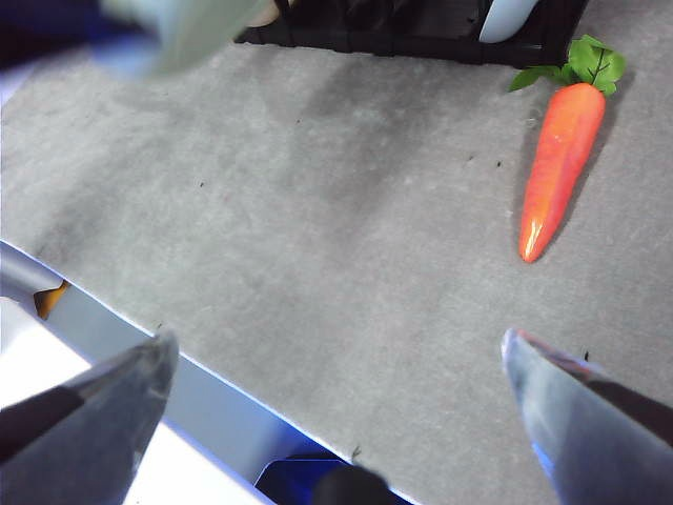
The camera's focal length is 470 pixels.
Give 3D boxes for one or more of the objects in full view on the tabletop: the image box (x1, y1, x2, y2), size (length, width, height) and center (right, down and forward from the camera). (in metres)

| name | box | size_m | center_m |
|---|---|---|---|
| orange toy carrot | [510, 36, 626, 262] | [0.183, 0.077, 0.038] | [0.172, -0.082, 0.350] |

